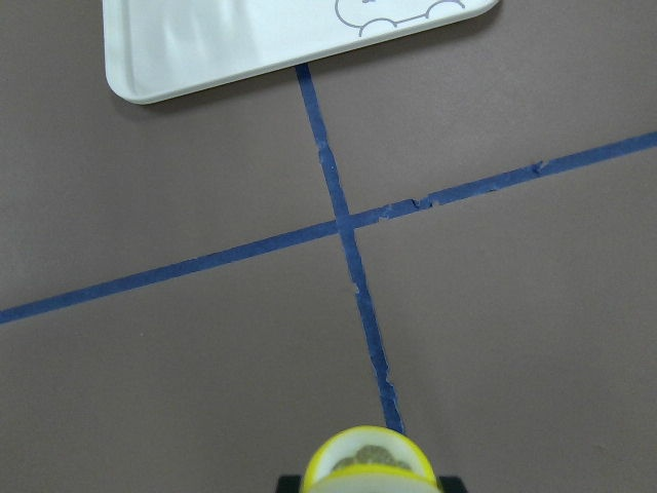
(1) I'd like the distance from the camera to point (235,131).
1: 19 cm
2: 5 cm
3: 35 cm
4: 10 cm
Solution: 3
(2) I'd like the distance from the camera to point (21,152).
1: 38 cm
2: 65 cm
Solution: 1
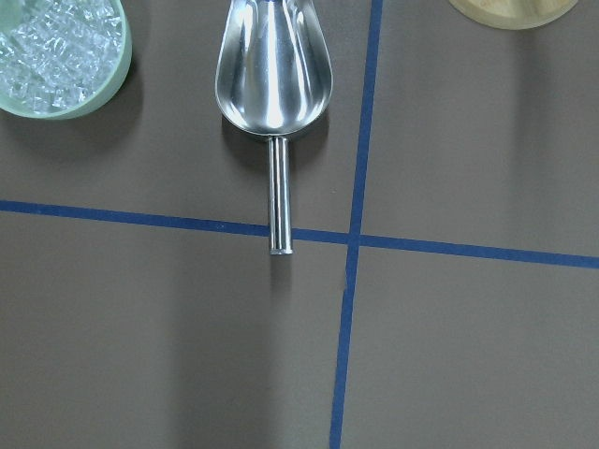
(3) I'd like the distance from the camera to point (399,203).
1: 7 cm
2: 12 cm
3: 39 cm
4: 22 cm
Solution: 3
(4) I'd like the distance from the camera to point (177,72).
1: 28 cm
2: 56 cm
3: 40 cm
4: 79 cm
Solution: 3
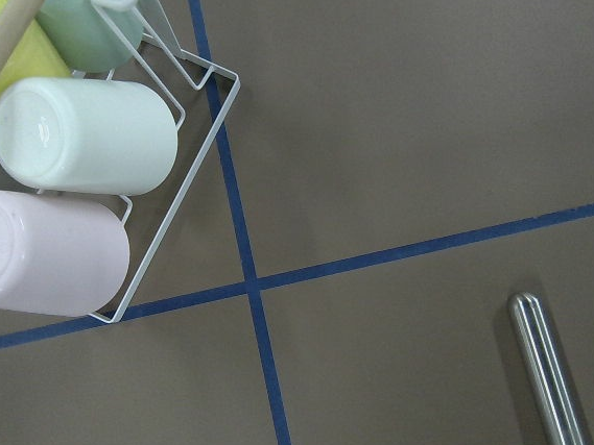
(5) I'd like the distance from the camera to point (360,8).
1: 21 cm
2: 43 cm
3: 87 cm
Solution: 2
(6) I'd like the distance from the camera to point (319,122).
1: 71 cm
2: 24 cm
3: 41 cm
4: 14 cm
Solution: 3
